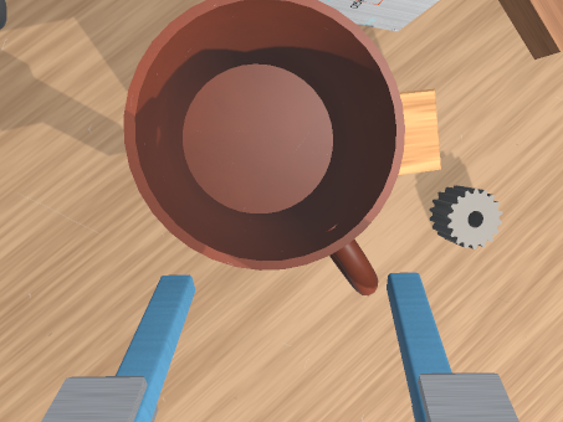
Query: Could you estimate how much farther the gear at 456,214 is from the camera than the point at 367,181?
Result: About 6 cm.
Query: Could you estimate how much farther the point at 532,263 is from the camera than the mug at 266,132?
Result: About 4 cm.
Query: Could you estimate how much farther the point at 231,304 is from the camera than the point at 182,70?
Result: About 8 cm.
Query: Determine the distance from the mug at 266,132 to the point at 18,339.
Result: About 16 cm.
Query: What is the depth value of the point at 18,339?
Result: About 20 cm.
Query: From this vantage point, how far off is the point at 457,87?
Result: About 21 cm.
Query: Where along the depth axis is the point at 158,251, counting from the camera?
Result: About 20 cm.
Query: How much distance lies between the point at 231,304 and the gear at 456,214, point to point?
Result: About 13 cm.
